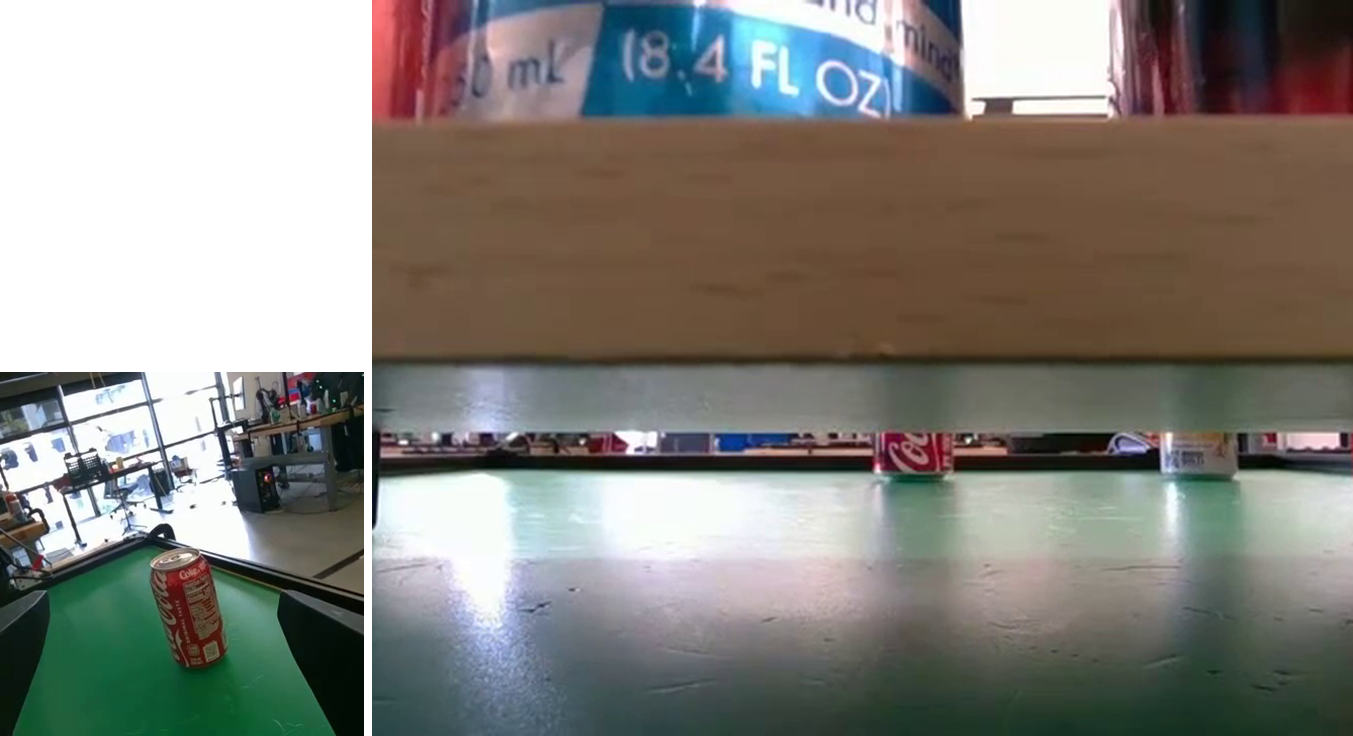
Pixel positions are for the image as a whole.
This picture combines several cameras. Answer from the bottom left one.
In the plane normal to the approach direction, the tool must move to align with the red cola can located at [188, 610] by 3.6 cm right and 11.0 cm down.
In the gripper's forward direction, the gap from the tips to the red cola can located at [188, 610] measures 18.9 cm.
